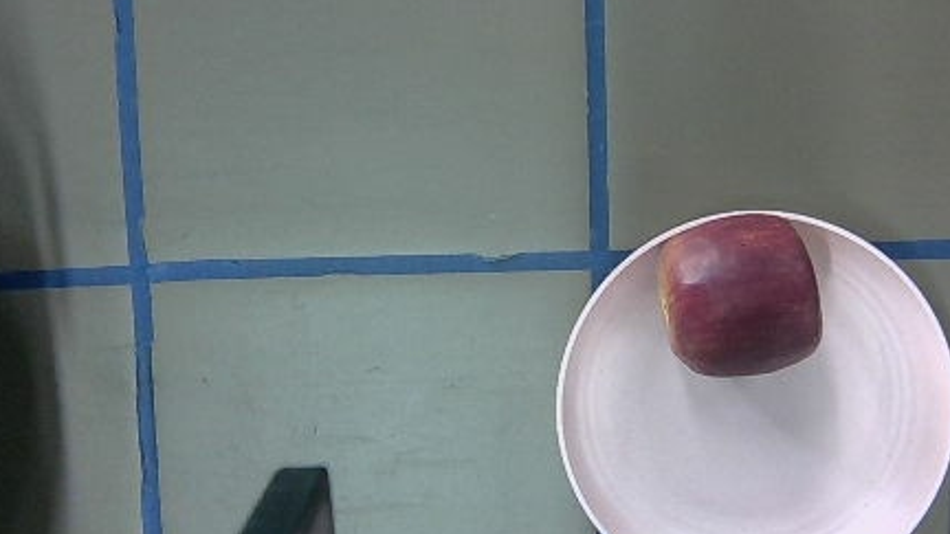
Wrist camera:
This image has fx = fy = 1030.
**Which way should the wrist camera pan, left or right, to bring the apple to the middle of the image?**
Right

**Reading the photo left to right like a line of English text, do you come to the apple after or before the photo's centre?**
After

